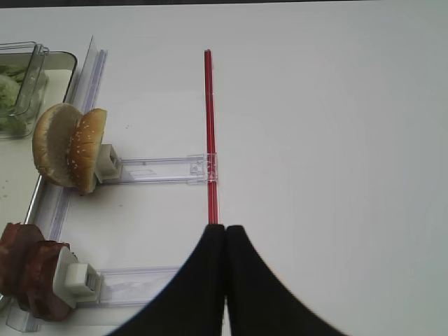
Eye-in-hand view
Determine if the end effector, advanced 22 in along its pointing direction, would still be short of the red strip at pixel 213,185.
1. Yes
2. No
2
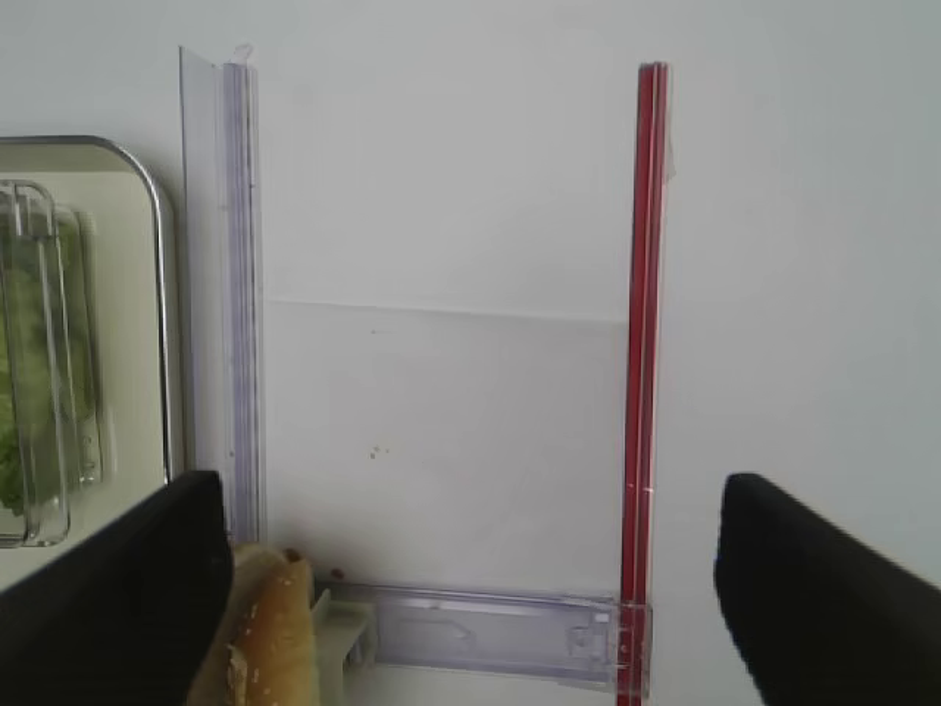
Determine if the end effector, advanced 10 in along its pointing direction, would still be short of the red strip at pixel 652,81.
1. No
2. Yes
1
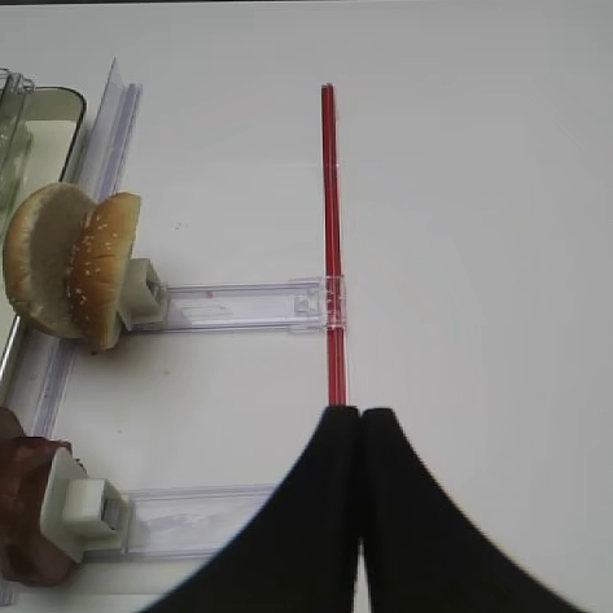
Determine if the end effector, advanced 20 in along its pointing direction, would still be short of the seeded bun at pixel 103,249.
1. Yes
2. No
2
